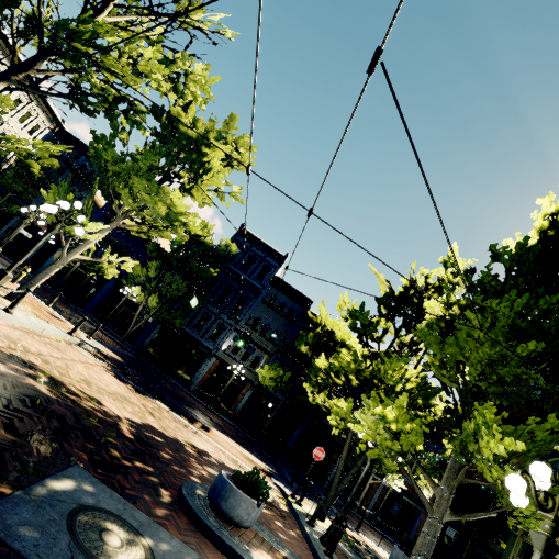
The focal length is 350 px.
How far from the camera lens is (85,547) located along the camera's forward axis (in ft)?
10.8

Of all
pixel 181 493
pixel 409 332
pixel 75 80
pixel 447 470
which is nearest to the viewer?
pixel 181 493

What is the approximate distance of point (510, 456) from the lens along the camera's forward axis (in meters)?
6.92

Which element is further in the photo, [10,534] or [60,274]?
[60,274]

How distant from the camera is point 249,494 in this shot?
20.0 ft

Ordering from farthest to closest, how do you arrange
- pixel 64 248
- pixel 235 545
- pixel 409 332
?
pixel 409 332 > pixel 64 248 > pixel 235 545

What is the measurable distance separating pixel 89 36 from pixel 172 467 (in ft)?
29.0

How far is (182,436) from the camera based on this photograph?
10750 millimetres

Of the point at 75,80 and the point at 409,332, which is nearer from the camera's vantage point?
the point at 75,80

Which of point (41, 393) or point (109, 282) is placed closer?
point (41, 393)

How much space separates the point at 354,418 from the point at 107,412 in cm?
880

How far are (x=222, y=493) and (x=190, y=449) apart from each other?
4252 millimetres

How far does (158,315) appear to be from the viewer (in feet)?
89.2

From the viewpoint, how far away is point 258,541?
6114mm

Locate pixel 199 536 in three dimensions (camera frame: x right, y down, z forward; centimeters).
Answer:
(-119, 386, 510)

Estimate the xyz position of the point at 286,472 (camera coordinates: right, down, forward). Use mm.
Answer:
(412, 11274, 19807)

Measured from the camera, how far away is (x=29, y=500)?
11.2 feet

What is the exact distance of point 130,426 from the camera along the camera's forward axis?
8045 mm

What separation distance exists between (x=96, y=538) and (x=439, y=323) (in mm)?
8656

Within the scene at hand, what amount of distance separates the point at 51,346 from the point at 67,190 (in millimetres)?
5423

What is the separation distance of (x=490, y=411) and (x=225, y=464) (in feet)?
26.9

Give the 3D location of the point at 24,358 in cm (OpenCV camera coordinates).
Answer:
(-547, 173, 763)

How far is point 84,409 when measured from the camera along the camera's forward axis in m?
7.08
